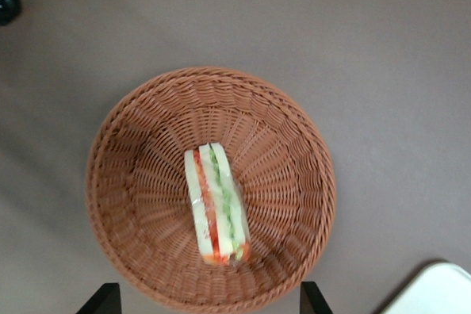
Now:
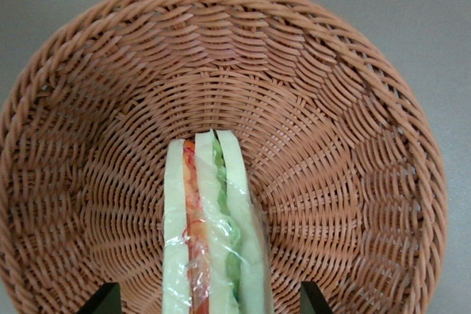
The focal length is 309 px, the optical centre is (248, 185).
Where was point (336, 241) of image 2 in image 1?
[285, 200]
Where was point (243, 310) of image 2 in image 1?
[232, 224]
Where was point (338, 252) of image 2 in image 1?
[287, 206]
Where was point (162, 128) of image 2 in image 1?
[179, 144]
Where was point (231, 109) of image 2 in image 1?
[217, 130]
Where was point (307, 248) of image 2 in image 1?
[268, 205]
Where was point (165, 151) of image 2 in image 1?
[182, 157]
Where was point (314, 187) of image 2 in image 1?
[269, 170]
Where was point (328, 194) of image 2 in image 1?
[277, 173]
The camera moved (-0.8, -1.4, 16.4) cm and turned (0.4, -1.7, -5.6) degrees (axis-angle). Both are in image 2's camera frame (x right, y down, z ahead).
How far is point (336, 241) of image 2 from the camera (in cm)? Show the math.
In image 1: (285, 200)
Lens distortion: small
Without the rotation = (285, 200) rotated by (-0.4, 1.7, 5.6) degrees = (293, 206)
Parallax in x = 293 − 336 = -43 px
Pixels from centre = 293 − 248 = 45 px
Depth = (focal length × move right − pixels from centre × move ahead) ÷ parallax = (309 × (-0.8) − 45 × 16.4) ÷ (-43) = (-247.2 − 738) ÷ (-43) = -985.2 ÷ (-43) = 22.9 cm
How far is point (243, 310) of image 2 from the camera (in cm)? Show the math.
In image 1: (232, 224)
Lens distortion: small
Without the rotation = (232, 224) rotated by (-0.4, 1.7, 5.6) degrees = (237, 225)
Parallax in y = 225 − 310 = -85 px
Pixels from centre = 225 − 185 = 40 px
Depth = (focal length × move down − pixels from centre × move ahead) ÷ parallax = (309 × (-1.4) − 40 × 16.4) ÷ (-85) = (-432.6 − 656) ÷ (-85) = -1088.6 ÷ (-85) = 12.8 cm
